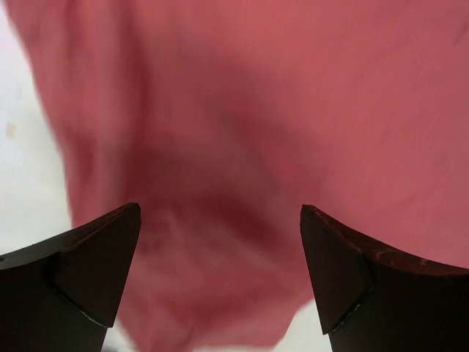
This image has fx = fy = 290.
(1) From the tips of the fingers, how far forward along the approach axis is the red fabric at (220, 114)? [inches]
Solution: 2.3 in
